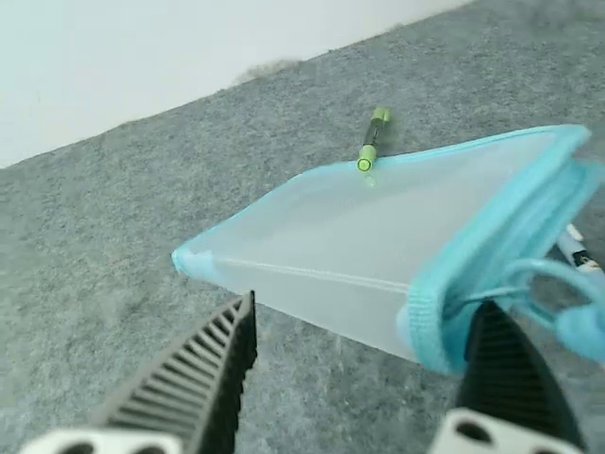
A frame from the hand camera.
- point (269, 92) depth value: 43.4 cm.
- point (328, 386) depth value: 23.3 cm.
- point (105, 62) depth value: 40.6 cm.
- point (281, 26) depth value: 42.6 cm.
